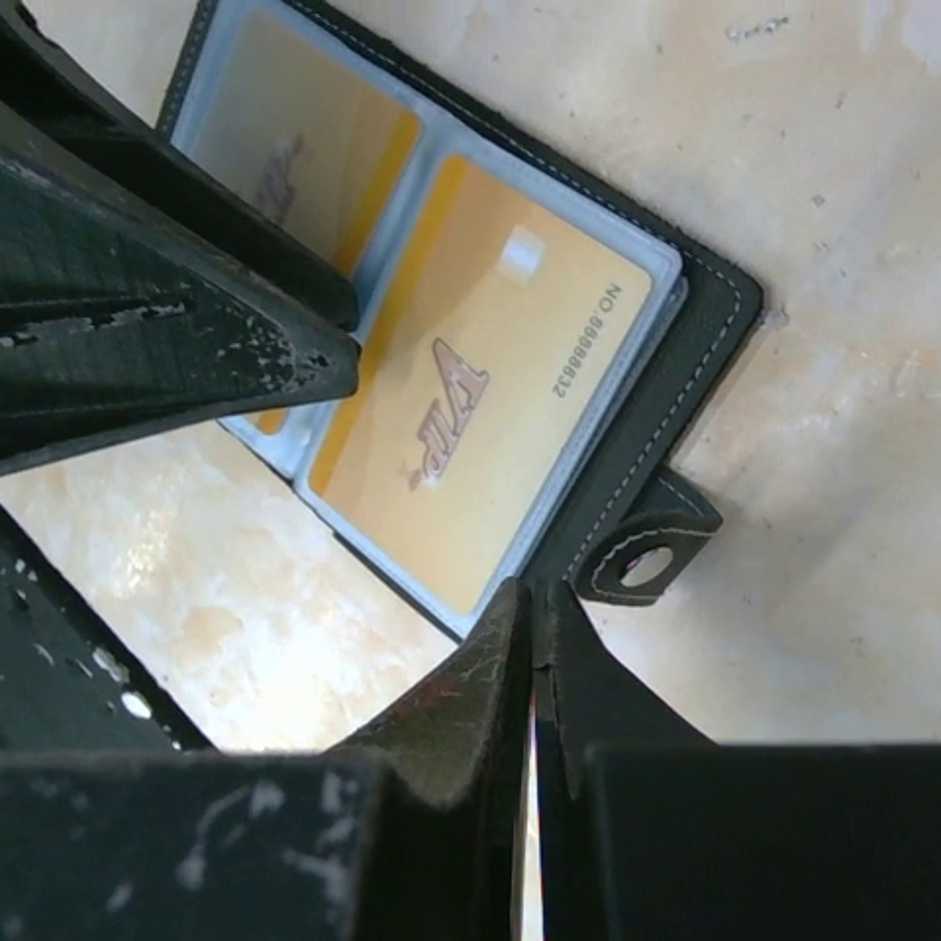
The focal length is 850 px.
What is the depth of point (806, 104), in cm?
15.5
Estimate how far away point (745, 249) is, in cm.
16.3
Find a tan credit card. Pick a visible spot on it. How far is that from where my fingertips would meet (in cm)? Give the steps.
Where the fingertips would meet: at (538, 593), depth: about 14.9 cm
Tan credit card: at (510, 304), depth: about 17.7 cm
Ahead = object depth - fingertip depth = 17.7 - 14.9 = 2.8 cm
Right of the fingertips: about -0.7 cm
Down from the fingertips: about -5.6 cm
Total distance = sqrt(ahead^2 + right^2 + down^2) = sqrt(2.8^2 + (-0.7)^2 + (-5.6)^2) = 6.3 cm
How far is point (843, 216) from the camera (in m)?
0.15
